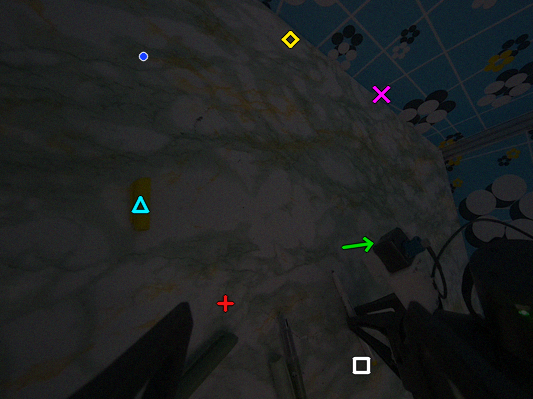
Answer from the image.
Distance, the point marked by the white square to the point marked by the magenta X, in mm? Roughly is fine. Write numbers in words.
five hundred sixty-three millimetres

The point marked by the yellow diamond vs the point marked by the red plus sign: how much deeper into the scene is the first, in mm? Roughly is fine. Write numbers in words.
one hundred fifty-four millimetres

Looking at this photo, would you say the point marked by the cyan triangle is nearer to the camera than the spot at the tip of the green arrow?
yes

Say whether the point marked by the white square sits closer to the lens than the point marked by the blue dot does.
no

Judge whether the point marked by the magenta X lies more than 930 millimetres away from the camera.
no

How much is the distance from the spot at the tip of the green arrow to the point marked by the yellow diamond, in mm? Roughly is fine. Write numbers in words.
three hundred sixty-four millimetres

